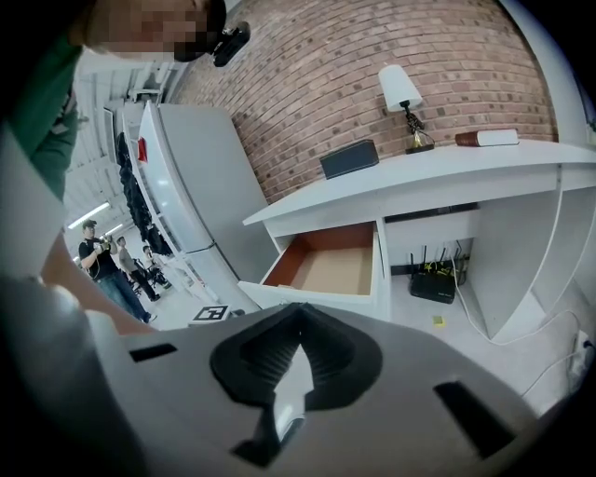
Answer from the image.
Tell me if the dark box near (349, 159) is nearer to the camera than 30 in. (yes/no)

yes

Depth estimate for pixel (212, 150), please. (in inches)

25.3 in

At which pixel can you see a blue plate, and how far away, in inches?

I can't answer that: there isn't a blue plate in the photo.

the depth at pixel (182, 277) in inches?

58.1 in

